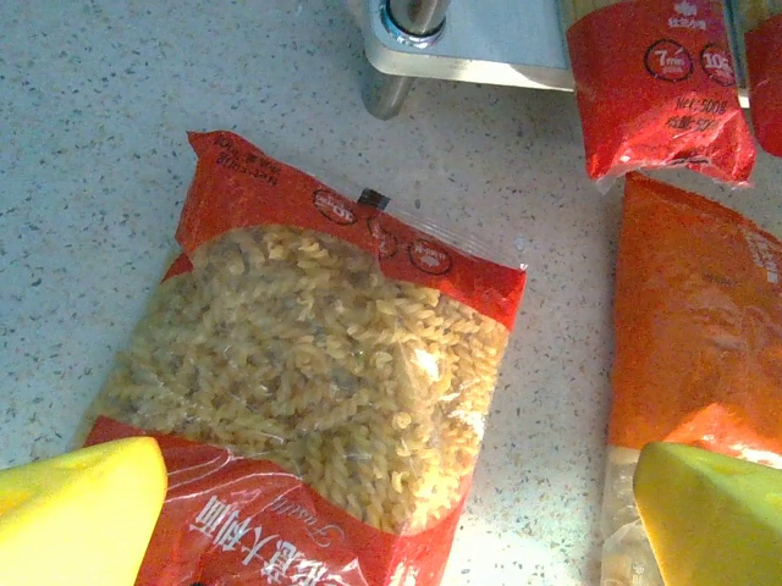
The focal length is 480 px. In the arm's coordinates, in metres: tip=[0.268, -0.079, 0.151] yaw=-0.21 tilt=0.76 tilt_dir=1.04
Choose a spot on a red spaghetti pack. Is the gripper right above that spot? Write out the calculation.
Red spaghetti pack: at (308, 366)
Where the gripper would land: (326, 438)
Error right in the picture ≈ -0.009 m
Error up in the picture ≈ 0.028 m
Picture right, in the arm's axes = (cos(yaw), sin(yaw)) = (cos(-0.21), sin(-0.21)) = (0.978, -0.208)
Picture up, in the arm's axes = (-sin(yaw), cos(yaw)) = (0.208, 0.978)
Move = error right × picture right + error up × picture up = -0.009 × (0.978, -0.208) + 0.028 × (0.208, 0.978) = (-0.003, 0.029) m
New position = tip + move = (0.268, -0.079) + (-0.003, 0.029) = (0.265, -0.050) m
Distance to move = √((-0.003)² + 0.029²) = 0.029 m
Lined up (within 0.02 m)? 0.029 ≥ 0.02, so no
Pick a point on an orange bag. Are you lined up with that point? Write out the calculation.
Orange bag: at (697, 381)
Where the gripper would land: (326, 438)
Error right in the picture ≈ 0.181 m
Error up in the picture ≈ 0.024 m
Picture right, in the arm's axes = (cos(yaw), sin(yaw)) = (cos(-0.21), sin(-0.21)) = (0.978, -0.208)
Picture up, in the arm's axes = (-sin(yaw), cos(yaw)) = (0.208, 0.978)
Move = error right × picture right + error up × picture up = 0.181 × (0.978, -0.208) + 0.024 × (0.208, 0.978) = (0.182, -0.014) m
New position = tip + move = (0.268, -0.079) + (0.182, -0.014) = (0.450, -0.093) m
Distance to move = √(0.182² + (-0.014)²) = 0.183 m
Lined up (within 0.02 m)? 0.183 ≥ 0.02, so no
